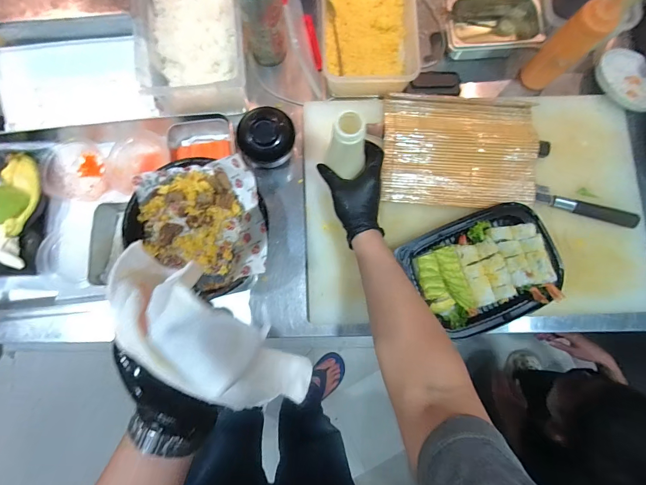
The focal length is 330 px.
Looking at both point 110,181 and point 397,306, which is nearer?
point 397,306

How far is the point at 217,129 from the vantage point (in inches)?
22.65

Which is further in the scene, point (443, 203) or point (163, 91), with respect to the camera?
point (443, 203)

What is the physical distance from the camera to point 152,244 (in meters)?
0.510

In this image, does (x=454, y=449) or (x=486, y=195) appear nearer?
(x=454, y=449)

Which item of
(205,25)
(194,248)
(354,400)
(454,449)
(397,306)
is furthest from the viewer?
(354,400)

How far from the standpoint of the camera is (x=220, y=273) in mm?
504

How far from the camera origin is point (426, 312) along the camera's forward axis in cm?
40.8

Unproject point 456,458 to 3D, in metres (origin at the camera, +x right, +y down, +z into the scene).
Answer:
(0.111, 0.179, 0.284)

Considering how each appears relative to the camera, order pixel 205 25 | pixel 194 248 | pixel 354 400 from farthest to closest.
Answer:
pixel 354 400, pixel 205 25, pixel 194 248

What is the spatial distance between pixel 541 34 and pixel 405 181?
34.0cm

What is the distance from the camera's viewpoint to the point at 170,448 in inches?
11.43

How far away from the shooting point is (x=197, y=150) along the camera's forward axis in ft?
1.821

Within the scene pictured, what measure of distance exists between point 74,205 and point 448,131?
0.658 meters

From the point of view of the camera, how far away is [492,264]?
0.536m

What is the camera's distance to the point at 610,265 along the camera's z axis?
566 millimetres

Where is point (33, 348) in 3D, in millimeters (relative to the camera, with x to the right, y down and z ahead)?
(-1161, 426, 1340)

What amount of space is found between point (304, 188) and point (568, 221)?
0.458 metres

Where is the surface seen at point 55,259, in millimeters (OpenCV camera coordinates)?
(-451, 29, 557)

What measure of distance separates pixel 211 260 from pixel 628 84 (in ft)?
2.606

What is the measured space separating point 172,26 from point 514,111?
0.606 metres

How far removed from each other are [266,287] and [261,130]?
26.5 centimetres

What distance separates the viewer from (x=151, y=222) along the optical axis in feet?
1.689
